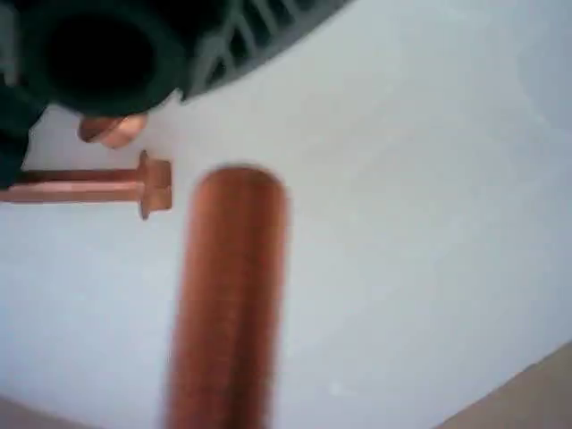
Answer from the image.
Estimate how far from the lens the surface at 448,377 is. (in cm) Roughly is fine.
It's roughly 19 centimeters from the lens.

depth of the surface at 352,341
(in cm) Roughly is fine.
Depth: 18 centimeters.

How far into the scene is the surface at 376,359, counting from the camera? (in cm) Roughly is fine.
The surface at 376,359 sits about 18 centimeters away.

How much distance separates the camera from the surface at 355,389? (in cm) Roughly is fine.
Around 19 centimeters.

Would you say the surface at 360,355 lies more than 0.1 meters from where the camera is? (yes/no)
yes

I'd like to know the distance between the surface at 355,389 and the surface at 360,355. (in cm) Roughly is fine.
I'd say 2 centimeters.

